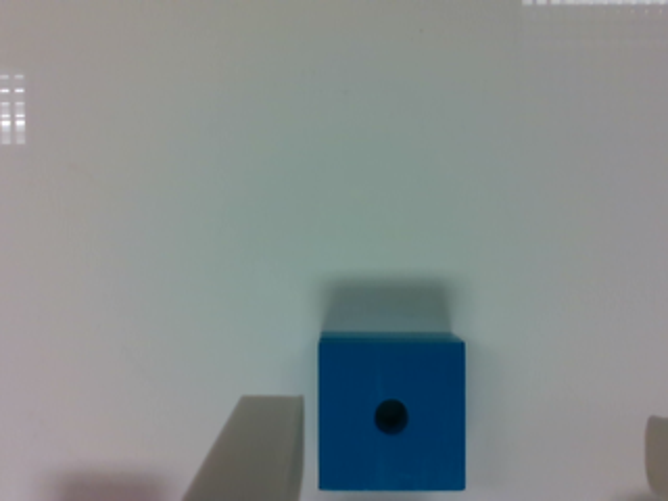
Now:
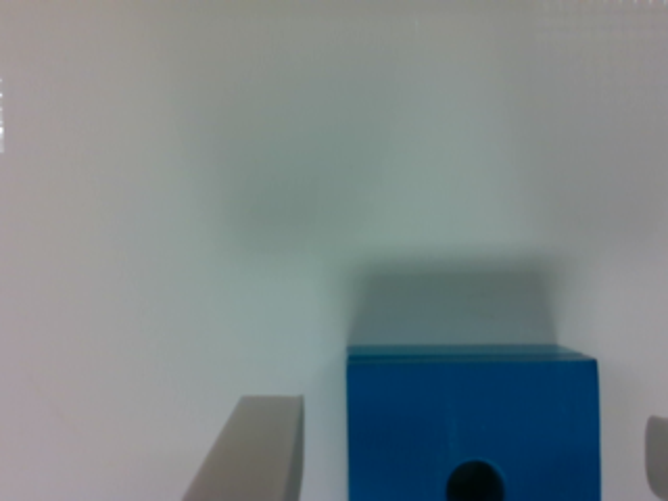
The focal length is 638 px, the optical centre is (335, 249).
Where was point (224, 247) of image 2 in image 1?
[244, 269]
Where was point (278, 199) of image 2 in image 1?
[279, 240]
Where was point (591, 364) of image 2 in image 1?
[461, 344]
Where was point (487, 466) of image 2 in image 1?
[399, 403]
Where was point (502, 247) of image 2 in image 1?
[417, 271]
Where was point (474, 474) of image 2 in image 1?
[393, 408]
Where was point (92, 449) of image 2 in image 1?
[162, 393]
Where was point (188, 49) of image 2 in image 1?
[224, 146]
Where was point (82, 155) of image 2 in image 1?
[157, 211]
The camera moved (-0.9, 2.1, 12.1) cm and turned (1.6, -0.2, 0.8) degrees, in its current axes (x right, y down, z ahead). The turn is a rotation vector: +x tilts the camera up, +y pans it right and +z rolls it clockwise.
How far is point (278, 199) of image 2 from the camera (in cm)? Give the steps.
Same point in image 1: (279, 240)
Lens distortion: small
Without the rotation = (279, 240) rotated by (-1.6, 0.2, -0.8) degrees = (281, 259)
Shift in y = 259 - 199 = 60 px
Pixels from centre = 259 - 249 = 10 px
Depth = (focal length · move down - pixels from centre · move ahead) / shift = (638 · 2.1 - 10 · 12.1) / 60 = (1339.8 - 121) / 60 = 1218.8 / 60 = 20.3 cm
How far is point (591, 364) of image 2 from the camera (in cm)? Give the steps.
Same point in image 1: (461, 344)
Lens distortion: small
Without the rotation = (461, 344) rotated by (-1.6, 0.2, -0.8) degrees = (465, 361)
Shift in x = 465 - 591 = -126 px
Pixels from centre = 465 - 335 = 130 px
Depth = (focal length · move right - pixels from centre · move ahead) / shift = (638 · (-0.9) - 130 · 12.1) / (-126) = (-574.2 - 1573) / (-126) = -2147.2 / (-126) = 17.0 cm
